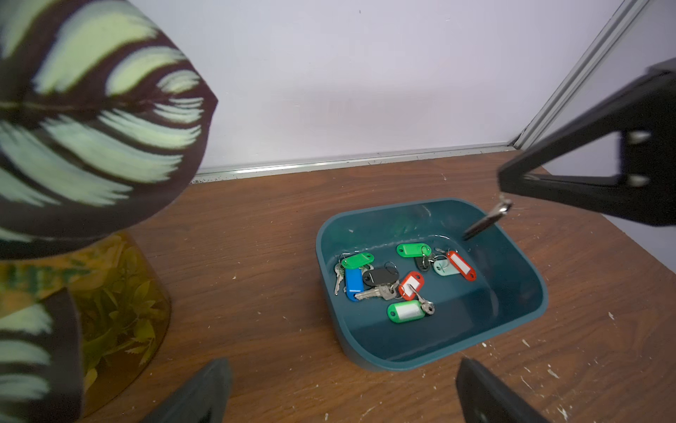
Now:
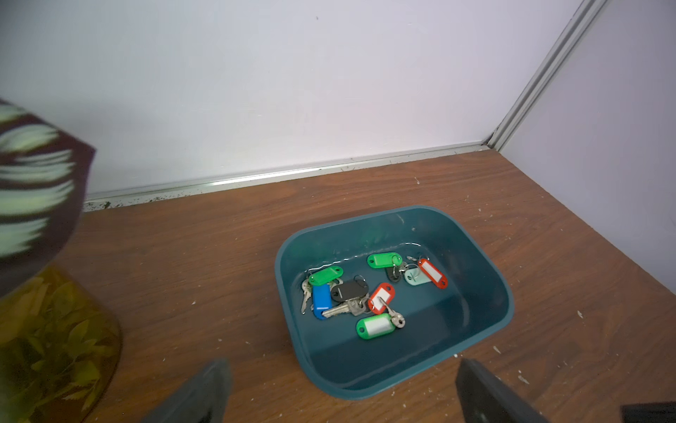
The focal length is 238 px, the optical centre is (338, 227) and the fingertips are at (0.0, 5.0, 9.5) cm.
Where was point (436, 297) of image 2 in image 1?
[465, 289]
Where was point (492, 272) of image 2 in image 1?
[524, 266]
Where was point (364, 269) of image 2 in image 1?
[394, 257]
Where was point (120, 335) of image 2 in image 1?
[169, 302]
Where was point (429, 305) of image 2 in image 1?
[458, 296]
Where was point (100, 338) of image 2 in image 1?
[156, 301]
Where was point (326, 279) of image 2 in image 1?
[358, 264]
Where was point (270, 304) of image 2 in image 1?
[305, 283]
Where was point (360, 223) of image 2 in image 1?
[393, 212]
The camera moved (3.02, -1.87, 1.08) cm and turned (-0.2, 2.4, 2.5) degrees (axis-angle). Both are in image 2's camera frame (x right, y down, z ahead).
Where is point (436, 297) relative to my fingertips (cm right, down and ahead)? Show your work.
Same point in image 1: (465, 289)
Lens distortion: small
Corrected for the turn = (465, 289) rotated by (0.2, -2.4, -2.5) degrees = (455, 282)
Shift in x = 455 - 436 = 19 px
Pixels from centre = 455 - 338 = 117 px
Depth = (focal length · move right - pixels from centre · move ahead) / shift = (238 · 3.02 - 117 · 1.08) / 19 = (718.76 - 126.36) / 19 = 592.4 / 19 = 31.2 cm
Right of the camera ≈ 12.8 cm
Down from the camera ≈ 8.5 cm
From the fingertips = (right, down, depth) - fingertips = (12.8, 8.5, 31.2) - (0.0, 5.0, 9.5) = (12.8, 3.5, 21.7) cm
Between the fingers? no
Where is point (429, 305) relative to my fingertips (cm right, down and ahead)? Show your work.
Same point in image 1: (458, 296)
Lens distortion: small
Corrected for the turn = (458, 296) rotated by (0.2, -2.4, -2.5) degrees = (448, 289)
Shift in x = 448 - 429 = 19 px
Pixels from centre = 448 - 338 = 110 px
Depth = (focal length · move right - pixels from centre · move ahead) / shift = (238 · 3.02 - 110 · 1.08) / 19 = (718.76 - 118.8) / 19 = 599.96 / 19 = 31.6 cm
Right of the camera ≈ 12.1 cm
Down from the camera ≈ 9.7 cm
From the fingertips = (right, down, depth) - fingertips = (12.1, 9.7, 31.6) - (0.0, 5.0, 9.5) = (12.1, 4.7, 22.1) cm
Between the fingers? no
